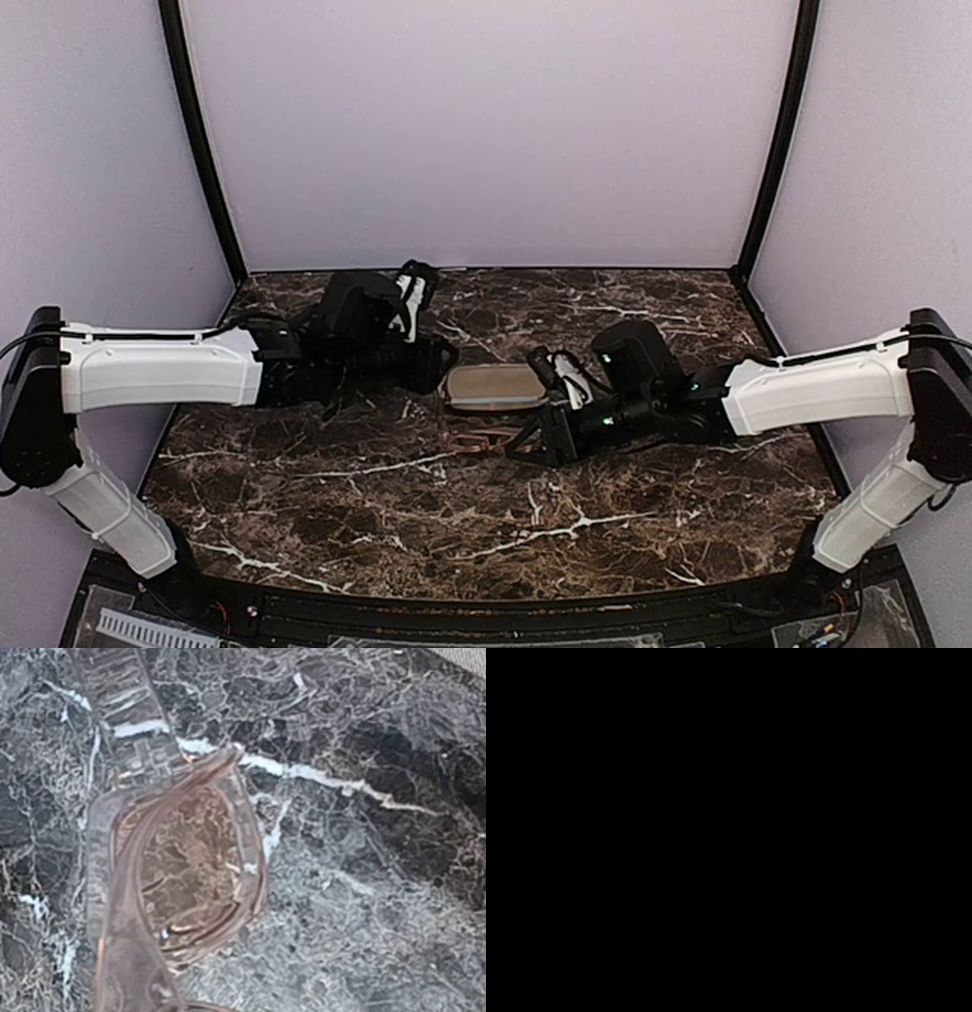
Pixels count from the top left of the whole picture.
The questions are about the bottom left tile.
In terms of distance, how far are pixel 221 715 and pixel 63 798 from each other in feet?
0.362

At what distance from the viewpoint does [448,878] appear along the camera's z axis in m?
0.187

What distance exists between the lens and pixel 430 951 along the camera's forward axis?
183 mm

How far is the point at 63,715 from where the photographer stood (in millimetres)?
342

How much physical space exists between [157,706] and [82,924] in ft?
0.384

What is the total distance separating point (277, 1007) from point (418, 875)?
7.1 centimetres

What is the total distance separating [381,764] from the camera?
21.3 cm

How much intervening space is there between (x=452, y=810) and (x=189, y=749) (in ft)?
0.425

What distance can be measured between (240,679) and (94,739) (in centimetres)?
9.8

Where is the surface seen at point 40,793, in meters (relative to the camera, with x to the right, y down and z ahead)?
(-0.121, -0.023, 0.334)

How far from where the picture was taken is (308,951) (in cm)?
20.9

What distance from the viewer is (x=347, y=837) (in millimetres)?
213

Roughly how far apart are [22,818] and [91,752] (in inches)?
2.57

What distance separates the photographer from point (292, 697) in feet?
0.806

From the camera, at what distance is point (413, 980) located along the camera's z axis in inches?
7.24

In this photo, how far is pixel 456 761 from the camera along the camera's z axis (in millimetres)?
196

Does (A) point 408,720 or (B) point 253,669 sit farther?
(B) point 253,669

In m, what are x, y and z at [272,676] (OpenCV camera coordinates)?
(0.014, -0.069, 0.256)

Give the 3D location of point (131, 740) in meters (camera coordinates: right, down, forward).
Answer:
(-0.057, -0.047, 0.297)
